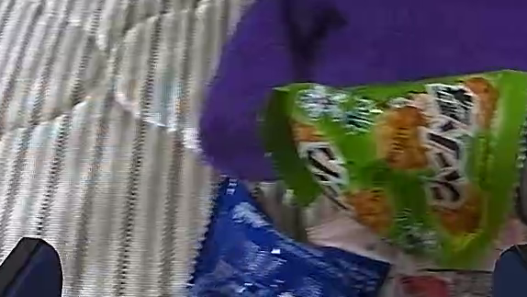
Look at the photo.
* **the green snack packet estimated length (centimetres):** 8
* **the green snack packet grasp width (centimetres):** 5
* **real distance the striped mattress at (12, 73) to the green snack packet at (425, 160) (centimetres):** 18
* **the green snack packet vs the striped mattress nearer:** green snack packet
